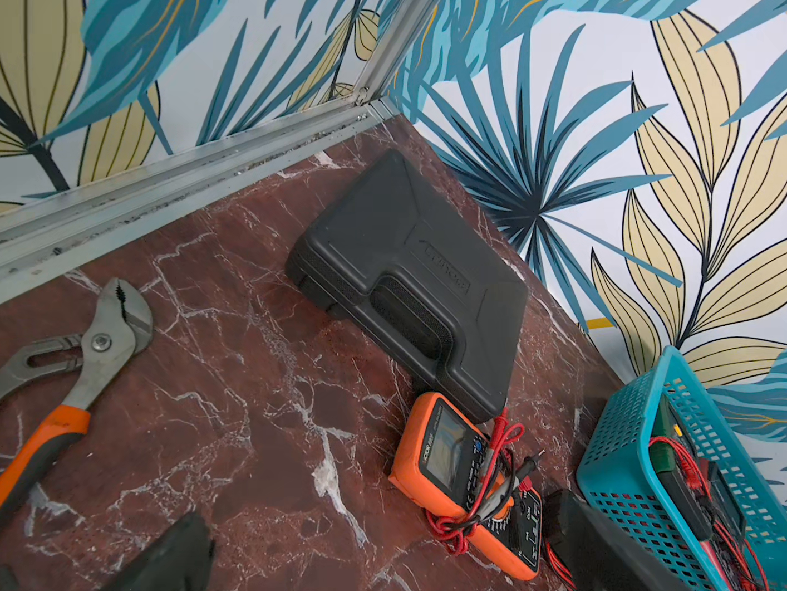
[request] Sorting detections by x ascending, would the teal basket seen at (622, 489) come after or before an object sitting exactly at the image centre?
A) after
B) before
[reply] A)
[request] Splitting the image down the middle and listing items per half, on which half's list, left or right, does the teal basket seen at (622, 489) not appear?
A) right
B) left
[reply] B)
